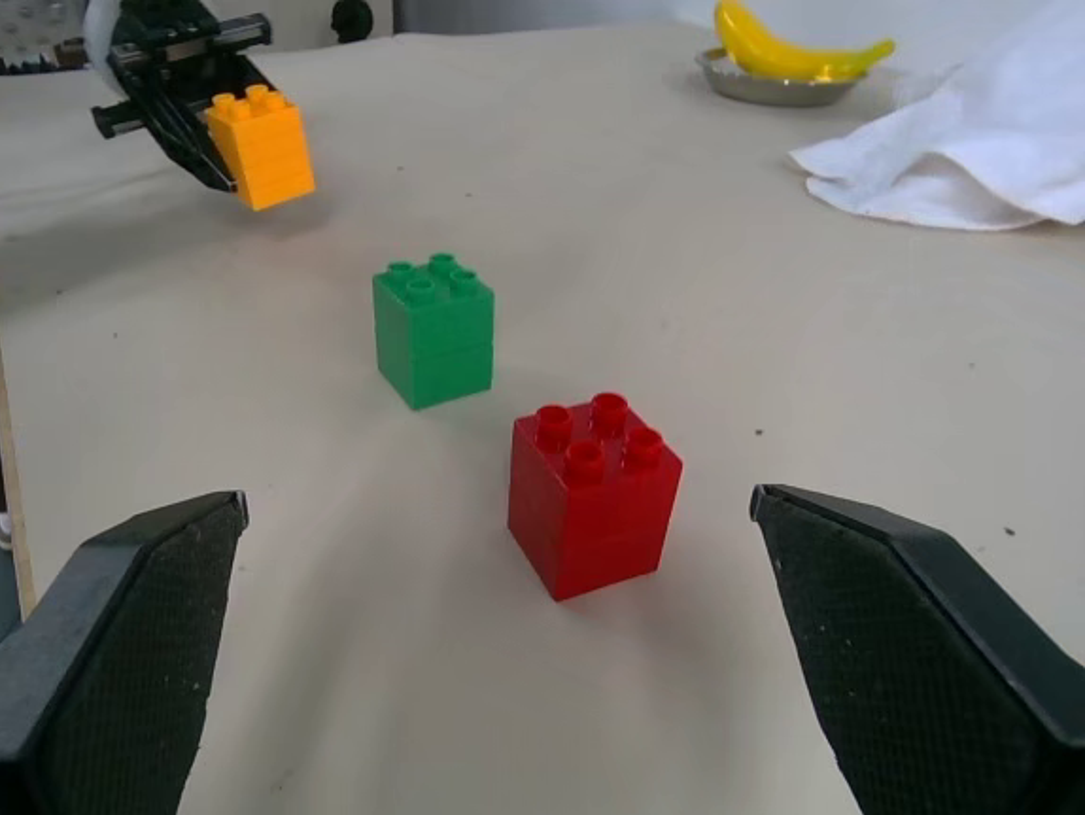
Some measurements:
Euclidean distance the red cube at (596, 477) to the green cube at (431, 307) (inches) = 3.6
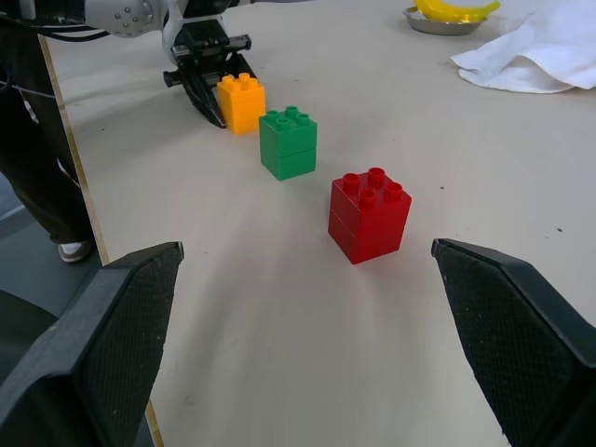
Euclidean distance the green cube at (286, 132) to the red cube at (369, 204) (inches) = 3.6
